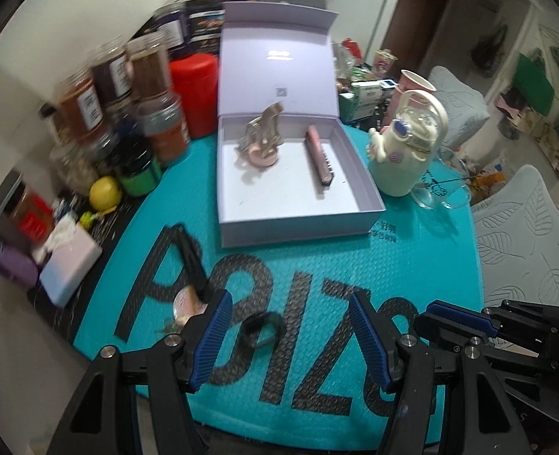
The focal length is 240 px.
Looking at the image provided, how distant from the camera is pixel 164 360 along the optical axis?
0.063 meters

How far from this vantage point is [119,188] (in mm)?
311

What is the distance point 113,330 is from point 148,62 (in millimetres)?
365

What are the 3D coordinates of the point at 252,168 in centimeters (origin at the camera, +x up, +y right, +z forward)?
(9.8, -4.6, 38.2)

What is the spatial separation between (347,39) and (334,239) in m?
0.873

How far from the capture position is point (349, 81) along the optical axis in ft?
1.671

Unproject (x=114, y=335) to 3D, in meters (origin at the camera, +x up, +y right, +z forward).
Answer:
(-0.136, -0.213, 0.222)

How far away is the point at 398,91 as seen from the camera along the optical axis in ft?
1.348

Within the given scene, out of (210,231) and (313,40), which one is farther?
(313,40)

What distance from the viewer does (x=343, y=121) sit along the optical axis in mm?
502

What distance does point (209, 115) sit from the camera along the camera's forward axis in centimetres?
38.4

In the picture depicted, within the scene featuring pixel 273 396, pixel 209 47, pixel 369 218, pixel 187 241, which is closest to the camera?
pixel 273 396

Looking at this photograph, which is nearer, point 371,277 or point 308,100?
point 371,277

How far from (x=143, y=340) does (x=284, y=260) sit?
0.214m

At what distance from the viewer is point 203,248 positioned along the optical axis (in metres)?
0.304

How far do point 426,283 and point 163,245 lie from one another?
402mm

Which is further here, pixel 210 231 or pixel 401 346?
pixel 210 231

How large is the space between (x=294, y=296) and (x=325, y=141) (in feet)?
1.036

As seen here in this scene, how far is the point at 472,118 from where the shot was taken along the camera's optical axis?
420 millimetres

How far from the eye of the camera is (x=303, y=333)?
0.857 feet

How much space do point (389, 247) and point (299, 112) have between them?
0.282 m

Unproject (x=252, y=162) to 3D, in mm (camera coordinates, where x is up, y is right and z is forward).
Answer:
(110, -45, 381)

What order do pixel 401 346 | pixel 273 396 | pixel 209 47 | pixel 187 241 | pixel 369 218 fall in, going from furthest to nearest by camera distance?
pixel 209 47
pixel 369 218
pixel 187 241
pixel 273 396
pixel 401 346
